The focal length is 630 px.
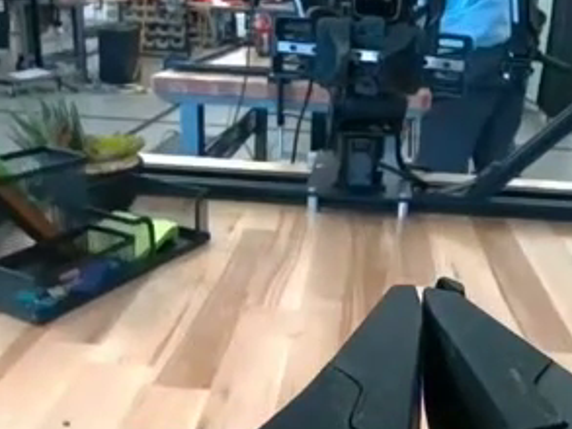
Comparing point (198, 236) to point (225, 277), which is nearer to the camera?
point (225, 277)

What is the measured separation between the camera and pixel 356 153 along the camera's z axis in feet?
2.402

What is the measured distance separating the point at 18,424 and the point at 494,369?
36.9 centimetres

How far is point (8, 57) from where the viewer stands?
5.008 meters

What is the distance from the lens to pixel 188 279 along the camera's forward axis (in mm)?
562

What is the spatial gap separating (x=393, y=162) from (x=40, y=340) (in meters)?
0.441

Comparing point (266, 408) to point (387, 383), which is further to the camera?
point (266, 408)

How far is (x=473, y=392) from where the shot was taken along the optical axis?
0.239 ft

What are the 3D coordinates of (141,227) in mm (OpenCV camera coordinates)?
(-122, 11, 568)

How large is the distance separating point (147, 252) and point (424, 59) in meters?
0.309

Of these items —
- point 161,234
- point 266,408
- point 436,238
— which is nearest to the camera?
point 266,408

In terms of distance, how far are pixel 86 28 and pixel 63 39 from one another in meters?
0.229

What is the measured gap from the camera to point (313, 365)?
0.436 metres

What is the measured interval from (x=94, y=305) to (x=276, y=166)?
0.380 m

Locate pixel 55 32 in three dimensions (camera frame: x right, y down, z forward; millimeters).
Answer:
(-1710, -1375, 4996)

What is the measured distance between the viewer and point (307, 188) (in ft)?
2.501

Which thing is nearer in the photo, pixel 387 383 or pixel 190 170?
pixel 387 383

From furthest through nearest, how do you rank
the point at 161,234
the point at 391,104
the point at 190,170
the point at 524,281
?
the point at 190,170
the point at 391,104
the point at 161,234
the point at 524,281

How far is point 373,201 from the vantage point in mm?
724

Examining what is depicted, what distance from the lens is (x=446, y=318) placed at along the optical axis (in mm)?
89

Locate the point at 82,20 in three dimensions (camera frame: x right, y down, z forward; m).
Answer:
(-1.493, -1.450, 4.927)

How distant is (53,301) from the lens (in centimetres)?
50.4

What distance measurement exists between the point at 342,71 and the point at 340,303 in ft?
0.768
